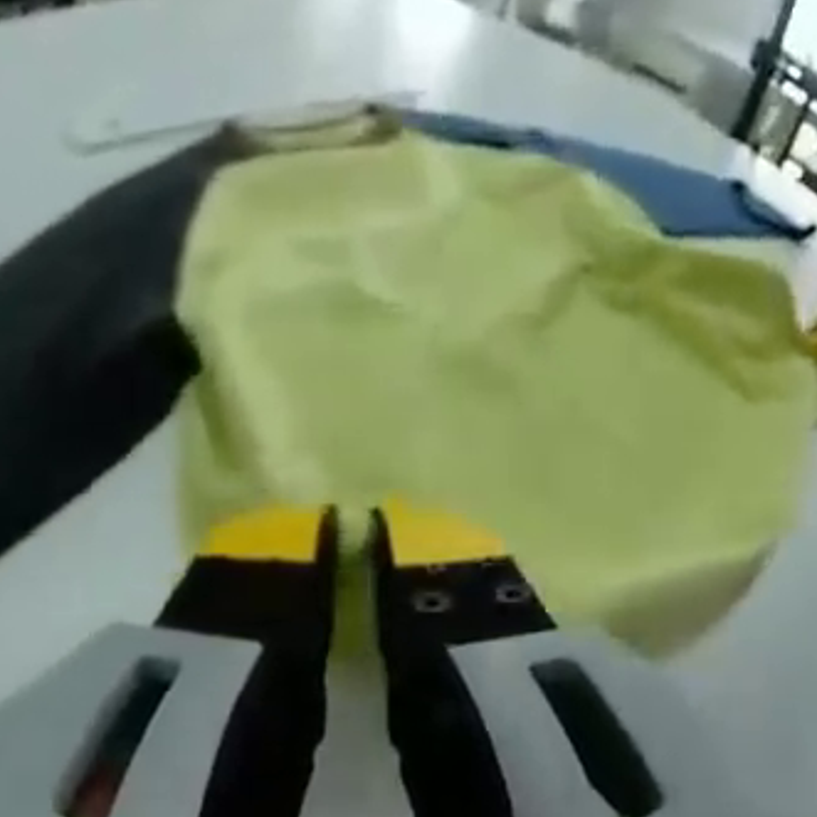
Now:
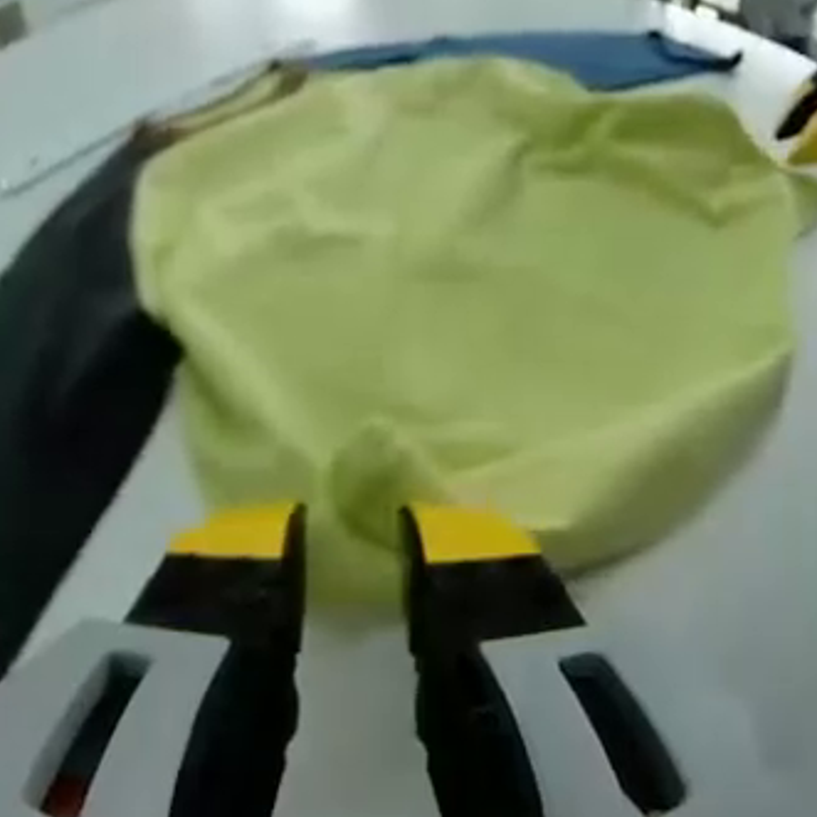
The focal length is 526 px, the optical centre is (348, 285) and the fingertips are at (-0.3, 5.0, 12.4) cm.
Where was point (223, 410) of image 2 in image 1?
[225, 441]
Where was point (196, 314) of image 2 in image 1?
[230, 336]
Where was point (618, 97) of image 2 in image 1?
[685, 243]
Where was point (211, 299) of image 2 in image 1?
[249, 326]
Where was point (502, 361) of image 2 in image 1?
[501, 475]
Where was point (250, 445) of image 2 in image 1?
[242, 483]
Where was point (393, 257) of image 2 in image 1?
[431, 340]
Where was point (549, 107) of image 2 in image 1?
[617, 234]
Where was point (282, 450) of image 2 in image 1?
[273, 498]
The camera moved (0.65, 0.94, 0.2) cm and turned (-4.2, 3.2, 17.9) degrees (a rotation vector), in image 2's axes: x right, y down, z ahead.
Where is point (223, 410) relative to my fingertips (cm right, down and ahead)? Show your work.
Match in image 1: (225, 441)
Lens distortion: too large to triangulate
Depth ≈ 16.0 cm
Right of the camera ≈ -4.0 cm
Down from the camera ≈ 4.0 cm
From the fingertips = (right, down, depth) - fingertips = (-4.0, 4.0, 16.0) - (-0.3, 5.0, 12.4) = (-3.7, -1.0, 3.6) cm
Between the fingers? no
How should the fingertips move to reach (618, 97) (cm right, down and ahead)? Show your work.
Match in image 1: (685, 243)
Lens distortion: too large to triangulate
Depth ≈ 25.4 cm
Right of the camera ≈ 15.2 cm
Down from the camera ≈ -10.6 cm
From the fingertips = (right, down, depth) - fingertips = (15.2, -10.6, 25.4) - (-0.3, 5.0, 12.4) = (15.5, -15.6, 13.0) cm
Between the fingers? no
